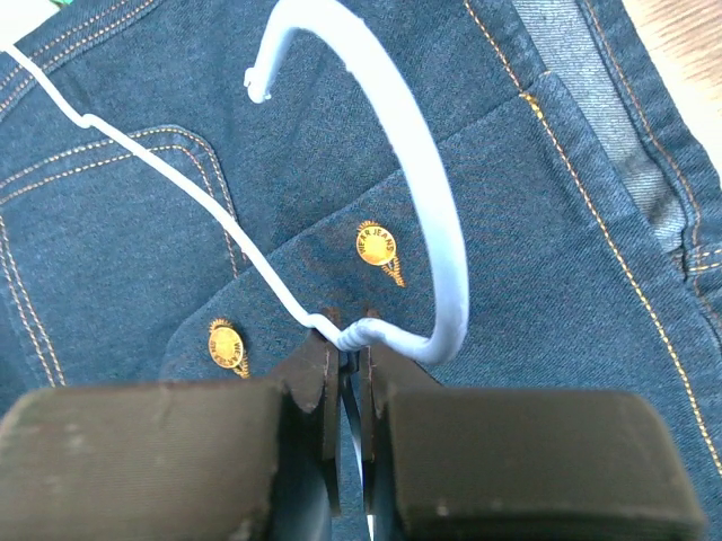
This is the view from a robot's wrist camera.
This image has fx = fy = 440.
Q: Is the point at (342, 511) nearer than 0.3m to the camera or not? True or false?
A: True
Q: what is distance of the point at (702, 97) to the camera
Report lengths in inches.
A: Approx. 6.4in
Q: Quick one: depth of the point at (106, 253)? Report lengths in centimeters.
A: Approx. 21.3cm
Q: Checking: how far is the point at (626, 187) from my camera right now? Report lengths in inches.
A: Approx. 6.6in
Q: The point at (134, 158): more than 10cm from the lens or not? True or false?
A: True
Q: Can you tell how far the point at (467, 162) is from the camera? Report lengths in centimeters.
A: Approx. 16.6cm
